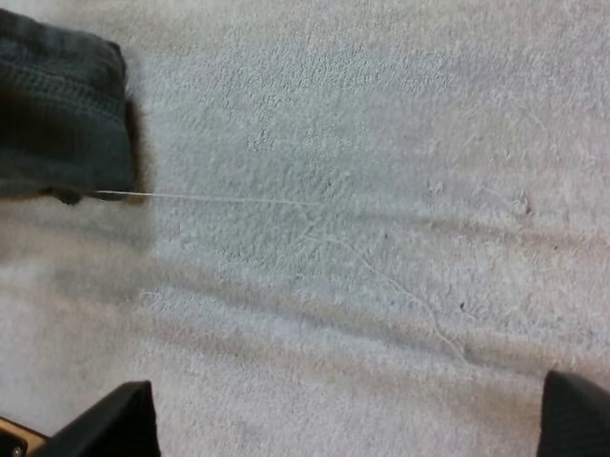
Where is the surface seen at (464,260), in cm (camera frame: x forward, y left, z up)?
(31.9, -8.4, -1.2)

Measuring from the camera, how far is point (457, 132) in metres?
0.34

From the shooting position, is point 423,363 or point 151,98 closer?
point 423,363

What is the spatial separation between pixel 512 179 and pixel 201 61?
0.888ft

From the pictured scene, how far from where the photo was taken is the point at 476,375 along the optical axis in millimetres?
306

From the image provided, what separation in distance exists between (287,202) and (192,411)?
0.498 feet

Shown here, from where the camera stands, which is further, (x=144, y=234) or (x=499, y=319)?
(x=144, y=234)

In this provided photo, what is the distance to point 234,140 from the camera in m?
0.43

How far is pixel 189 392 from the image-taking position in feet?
1.27

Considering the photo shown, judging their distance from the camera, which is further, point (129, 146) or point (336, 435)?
point (129, 146)

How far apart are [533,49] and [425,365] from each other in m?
0.19

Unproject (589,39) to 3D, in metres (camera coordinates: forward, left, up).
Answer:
(0.318, -0.151, 0.108)

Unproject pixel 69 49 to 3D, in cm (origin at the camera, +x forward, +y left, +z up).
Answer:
(45.6, 18.9, 14.7)

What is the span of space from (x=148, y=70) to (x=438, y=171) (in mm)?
282

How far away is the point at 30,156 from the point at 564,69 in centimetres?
36.5

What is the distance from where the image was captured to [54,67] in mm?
440

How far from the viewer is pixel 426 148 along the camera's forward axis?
346 mm

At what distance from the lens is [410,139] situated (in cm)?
35.3

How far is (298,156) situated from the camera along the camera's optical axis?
39.2 cm

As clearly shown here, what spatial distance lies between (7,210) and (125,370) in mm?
224

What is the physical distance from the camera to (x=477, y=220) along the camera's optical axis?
12.59 inches
